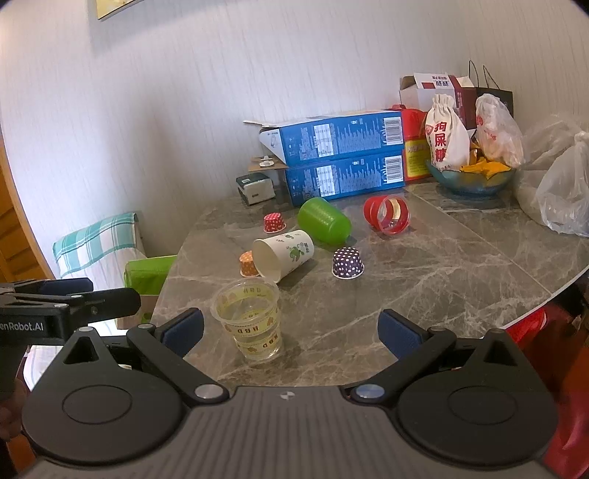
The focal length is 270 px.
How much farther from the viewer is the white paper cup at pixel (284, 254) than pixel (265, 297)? 0.095 m
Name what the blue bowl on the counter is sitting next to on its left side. a red and yellow container
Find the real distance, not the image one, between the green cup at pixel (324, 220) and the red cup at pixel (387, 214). 0.113 m
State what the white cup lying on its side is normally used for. It is normally used for holding drinks.
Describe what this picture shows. A black gripper reaches over a grey countertop scattered with cups and small baking liners, with blue boxes, a bowl and plastic bags toward the back.
